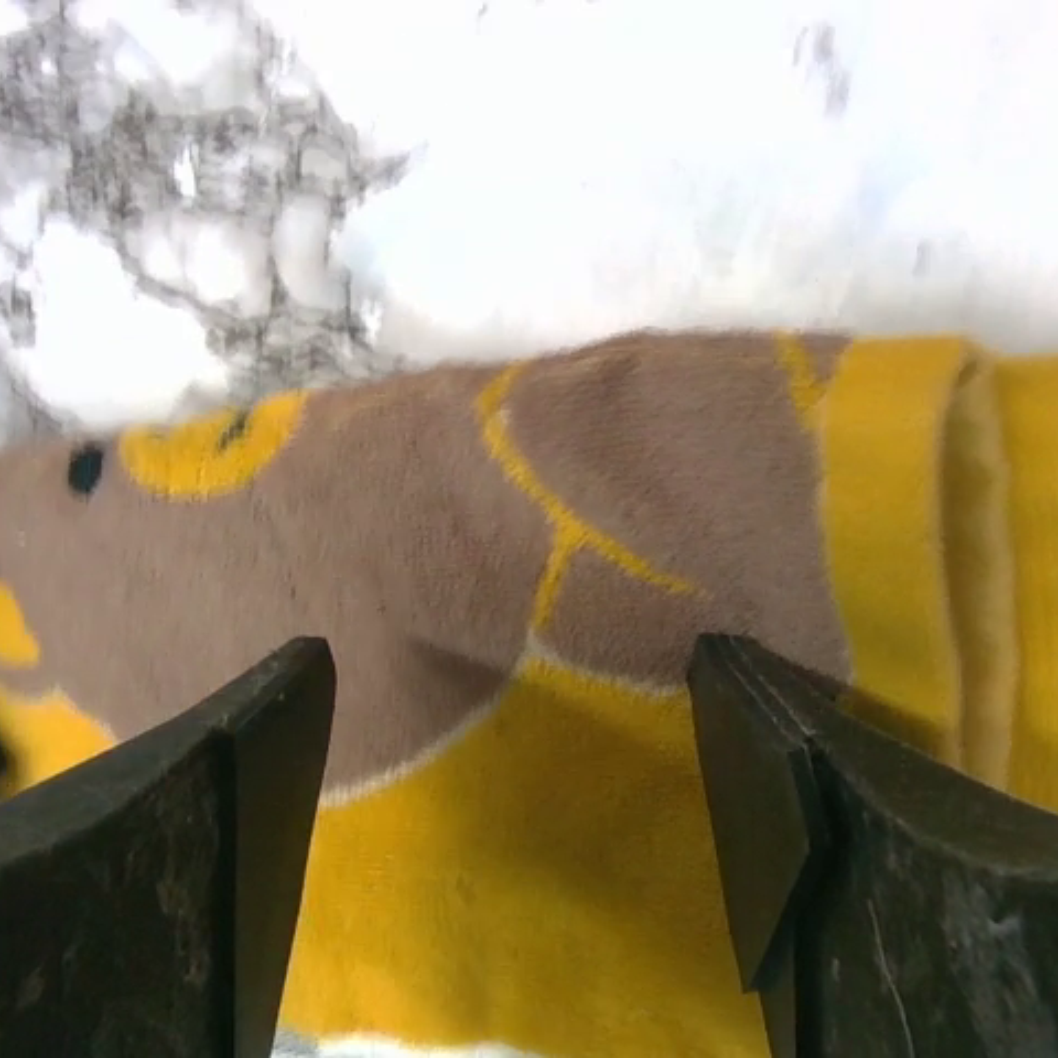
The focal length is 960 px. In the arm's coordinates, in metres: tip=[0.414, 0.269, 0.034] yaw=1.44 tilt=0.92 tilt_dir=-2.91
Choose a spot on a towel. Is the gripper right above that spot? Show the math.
Towel: at (829, 494)
Spot straight below the gripper: (535, 647)
Gap right in the image ≈ 0.048 m
Gap up in the image ≈ 0.024 m
Image right, in the arm's axes = (cos(yaw), sin(yaw)) = (cos(1.44), sin(1.44)) = (0.130, 0.991)
Image up, in the arm's axes = (-sin(yaw), cos(yaw)) = (-0.991, 0.130)
Move = gap right × image right + gap up × image up = 0.048 × (0.130, 0.991) + 0.024 × (-0.991, 0.130) = (-0.018, 0.051) m
New position = tip + move = (0.414, 0.269) + (-0.018, 0.051) = (0.396, 0.320) m
Distance to move = √((-0.018)² + 0.051²) = 0.054 m
Lined up (within 0.02 m)? 0.054 ≥ 0.02, so no
